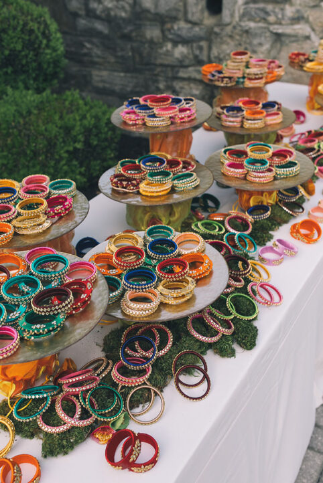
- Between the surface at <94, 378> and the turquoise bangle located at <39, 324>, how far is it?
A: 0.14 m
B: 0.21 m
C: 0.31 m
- A: 0.14 m
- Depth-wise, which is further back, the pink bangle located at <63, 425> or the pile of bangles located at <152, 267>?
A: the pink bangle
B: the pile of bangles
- B: the pile of bangles
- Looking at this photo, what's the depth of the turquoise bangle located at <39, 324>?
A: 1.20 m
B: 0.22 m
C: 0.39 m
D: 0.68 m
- A: 1.20 m
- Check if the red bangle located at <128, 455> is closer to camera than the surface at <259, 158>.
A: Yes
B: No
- A: Yes
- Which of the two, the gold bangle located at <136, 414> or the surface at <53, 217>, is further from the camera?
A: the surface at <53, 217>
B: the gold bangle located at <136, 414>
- A: the surface at <53, 217>
